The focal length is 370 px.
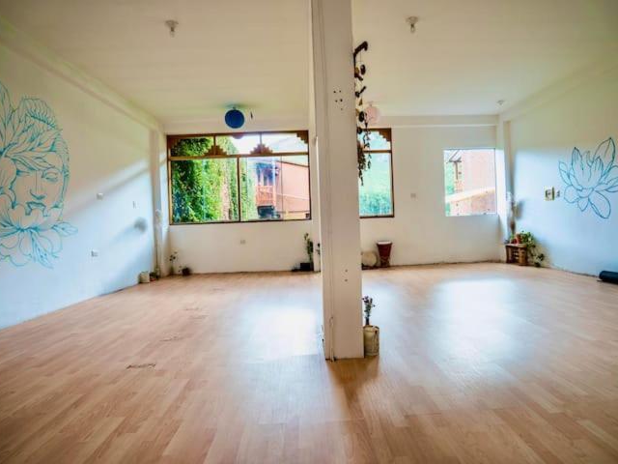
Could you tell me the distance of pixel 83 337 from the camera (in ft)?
12.0

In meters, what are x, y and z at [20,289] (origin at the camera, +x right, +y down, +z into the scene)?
(-3.34, 0.67, 4.36)

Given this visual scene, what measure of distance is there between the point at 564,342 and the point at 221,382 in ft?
8.91

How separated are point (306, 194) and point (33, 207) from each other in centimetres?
496

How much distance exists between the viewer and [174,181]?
328 inches

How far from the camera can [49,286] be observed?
4827 mm

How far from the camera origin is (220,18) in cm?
415

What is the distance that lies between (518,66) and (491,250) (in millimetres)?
4069

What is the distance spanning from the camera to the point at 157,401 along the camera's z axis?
226cm

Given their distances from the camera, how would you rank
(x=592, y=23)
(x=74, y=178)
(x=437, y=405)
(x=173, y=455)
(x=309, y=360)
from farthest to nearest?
(x=74, y=178) > (x=592, y=23) > (x=309, y=360) > (x=437, y=405) > (x=173, y=455)

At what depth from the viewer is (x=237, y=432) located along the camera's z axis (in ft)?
6.16

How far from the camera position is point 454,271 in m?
7.09

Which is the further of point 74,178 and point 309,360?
point 74,178

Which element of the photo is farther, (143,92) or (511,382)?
(143,92)

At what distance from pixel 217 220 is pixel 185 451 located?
6.79 m

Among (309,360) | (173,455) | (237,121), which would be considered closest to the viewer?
(173,455)

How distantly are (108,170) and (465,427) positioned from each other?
6404 mm

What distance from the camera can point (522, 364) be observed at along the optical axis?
2565mm

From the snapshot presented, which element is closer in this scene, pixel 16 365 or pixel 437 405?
pixel 437 405

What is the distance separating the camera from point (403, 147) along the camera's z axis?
8.24 m

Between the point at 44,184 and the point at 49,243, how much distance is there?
0.76 m

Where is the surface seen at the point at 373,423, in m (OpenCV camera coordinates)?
(0.33, 0.99, 1.90)

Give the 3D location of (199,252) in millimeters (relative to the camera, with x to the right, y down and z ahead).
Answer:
(-2406, 455, 8169)
